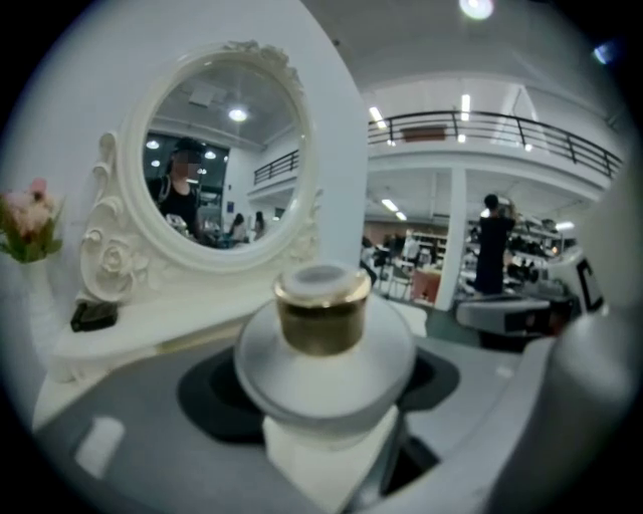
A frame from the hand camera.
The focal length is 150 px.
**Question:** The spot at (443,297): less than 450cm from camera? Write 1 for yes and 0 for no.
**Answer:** 1

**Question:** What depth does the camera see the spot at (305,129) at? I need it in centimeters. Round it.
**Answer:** approx. 44cm

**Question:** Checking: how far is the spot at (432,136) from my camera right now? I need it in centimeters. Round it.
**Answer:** approx. 203cm

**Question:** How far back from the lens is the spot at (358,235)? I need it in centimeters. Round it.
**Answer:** approx. 101cm

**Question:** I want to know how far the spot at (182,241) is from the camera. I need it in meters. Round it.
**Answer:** approx. 0.24m

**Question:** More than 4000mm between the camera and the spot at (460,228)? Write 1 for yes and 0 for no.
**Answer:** 0

